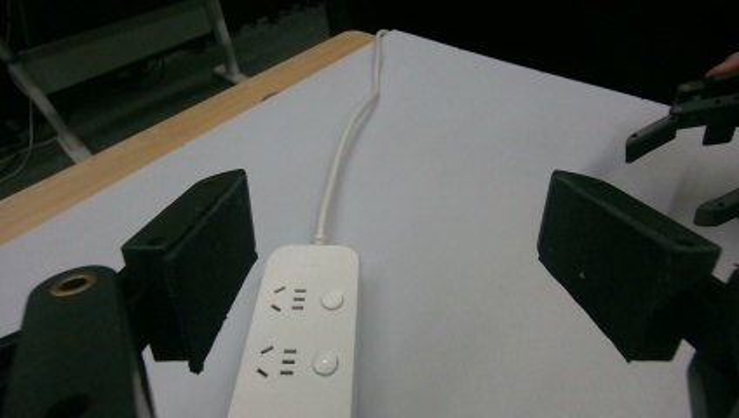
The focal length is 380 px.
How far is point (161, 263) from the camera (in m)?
0.067
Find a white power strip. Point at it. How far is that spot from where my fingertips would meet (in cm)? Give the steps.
Where the fingertips would meet: at (386, 192), depth ~ 10.8 cm
White power strip: at (297, 371), depth ~ 22.0 cm
Forward = object depth - fingertip depth = 22.0 - 10.8 = 11.2 cm
Right of the fingertips ~ -4.7 cm
Down from the fingertips ~ 9.9 cm
Distance = sqrt(forward**2 + right**2 + down**2) = sqrt(11.2**2 + (-4.7)**2 + 9.9**2) = 15.7 cm
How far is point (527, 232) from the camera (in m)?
0.326
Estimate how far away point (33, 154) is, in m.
1.520
